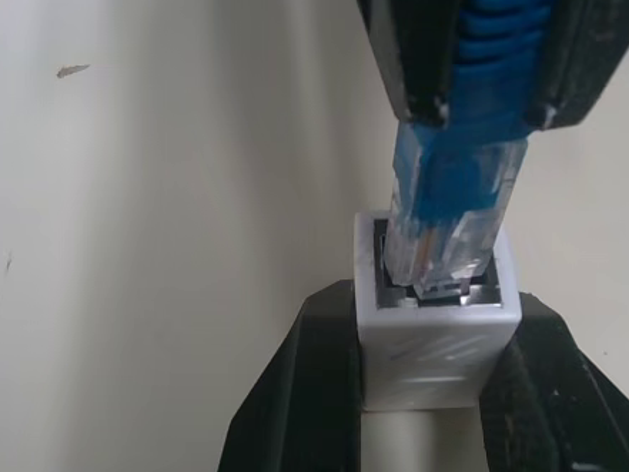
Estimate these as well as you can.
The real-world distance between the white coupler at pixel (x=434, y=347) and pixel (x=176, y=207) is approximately 6 cm.
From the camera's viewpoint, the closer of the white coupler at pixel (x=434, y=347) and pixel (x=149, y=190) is the white coupler at pixel (x=434, y=347).
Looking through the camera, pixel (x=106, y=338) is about 10 cm away.
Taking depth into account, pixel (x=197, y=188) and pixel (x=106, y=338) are 3 cm apart.
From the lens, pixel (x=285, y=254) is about 11 cm away.
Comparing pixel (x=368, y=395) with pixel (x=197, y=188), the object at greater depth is pixel (x=197, y=188).
